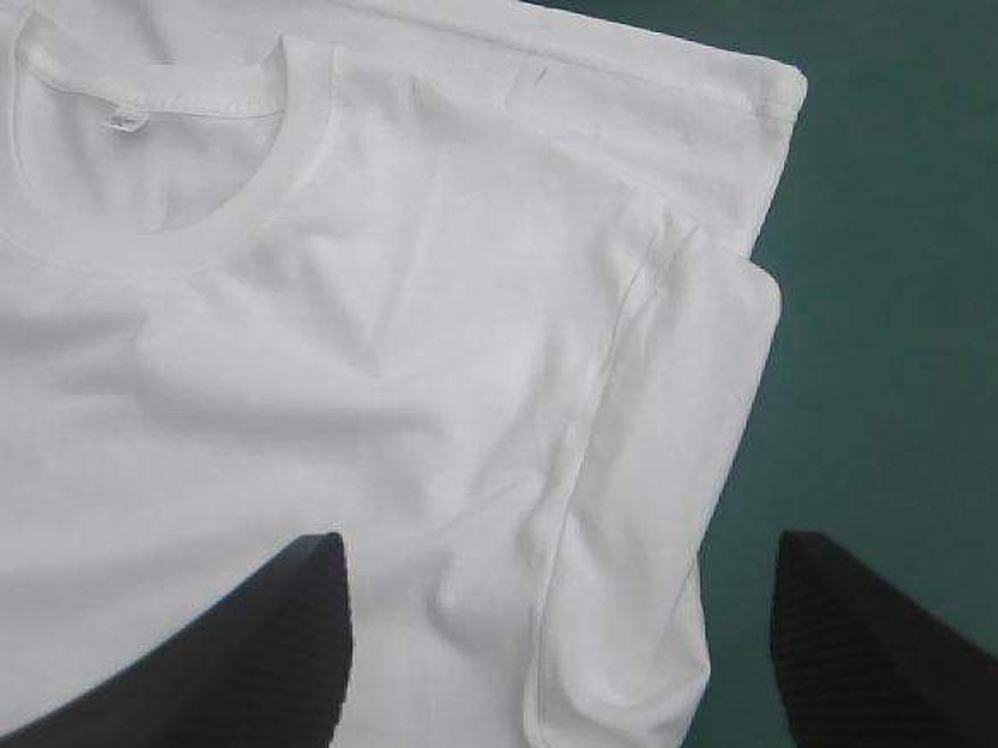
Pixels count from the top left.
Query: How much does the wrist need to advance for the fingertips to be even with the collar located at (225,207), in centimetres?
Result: 26.2 cm
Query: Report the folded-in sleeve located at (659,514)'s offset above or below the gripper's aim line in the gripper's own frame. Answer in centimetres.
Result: 8.8 cm down
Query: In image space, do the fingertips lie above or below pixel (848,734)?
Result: above
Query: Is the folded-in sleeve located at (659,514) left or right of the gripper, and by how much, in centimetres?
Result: 4.0 cm to the right
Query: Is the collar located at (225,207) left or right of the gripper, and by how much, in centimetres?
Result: 13.9 cm to the left
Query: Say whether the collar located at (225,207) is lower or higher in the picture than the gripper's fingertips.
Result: higher
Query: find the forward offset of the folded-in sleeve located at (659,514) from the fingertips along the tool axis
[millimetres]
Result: 172 mm
